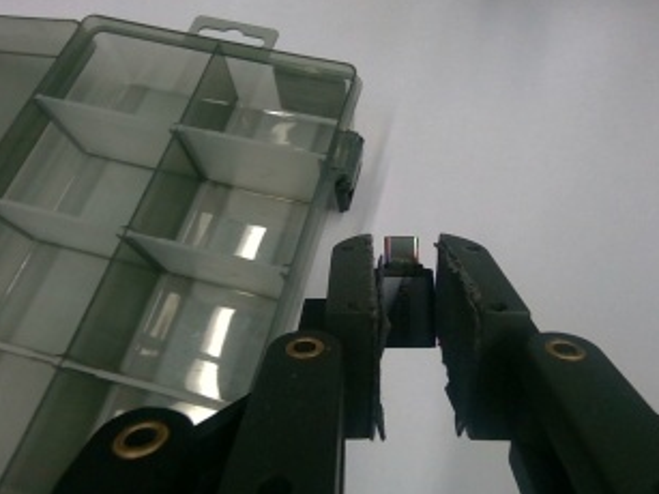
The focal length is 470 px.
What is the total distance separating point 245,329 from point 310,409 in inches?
5.87

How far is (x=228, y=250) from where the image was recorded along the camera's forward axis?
0.708 ft

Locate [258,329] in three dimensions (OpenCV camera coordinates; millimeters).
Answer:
(-30, 35, 202)

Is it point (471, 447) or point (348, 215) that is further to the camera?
point (348, 215)

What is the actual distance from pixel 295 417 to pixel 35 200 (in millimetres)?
221

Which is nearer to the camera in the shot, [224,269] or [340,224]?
[224,269]

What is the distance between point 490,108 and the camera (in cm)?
24.3

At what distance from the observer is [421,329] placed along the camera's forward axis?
89mm

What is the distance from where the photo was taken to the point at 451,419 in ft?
0.609

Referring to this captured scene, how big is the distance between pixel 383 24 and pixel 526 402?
25.5 centimetres

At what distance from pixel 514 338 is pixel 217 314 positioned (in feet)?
0.515

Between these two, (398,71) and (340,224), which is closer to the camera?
(340,224)

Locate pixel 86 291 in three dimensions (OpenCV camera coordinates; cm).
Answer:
(-10.6, 1.9, 21.2)

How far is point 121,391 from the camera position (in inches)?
7.60

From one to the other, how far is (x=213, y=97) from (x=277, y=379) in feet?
0.600

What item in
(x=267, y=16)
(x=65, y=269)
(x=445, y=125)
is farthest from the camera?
(x=267, y=16)

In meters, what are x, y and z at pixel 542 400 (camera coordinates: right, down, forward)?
(0.028, 0.020, 0.059)

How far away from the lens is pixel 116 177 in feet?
0.767

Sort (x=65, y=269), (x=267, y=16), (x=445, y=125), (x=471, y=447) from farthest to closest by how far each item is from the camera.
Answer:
(x=267, y=16) > (x=445, y=125) > (x=65, y=269) > (x=471, y=447)

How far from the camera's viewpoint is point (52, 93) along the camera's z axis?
0.691 ft

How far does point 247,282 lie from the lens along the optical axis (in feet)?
0.633

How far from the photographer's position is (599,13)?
0.873 ft

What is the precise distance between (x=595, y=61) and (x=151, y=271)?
25.9 cm
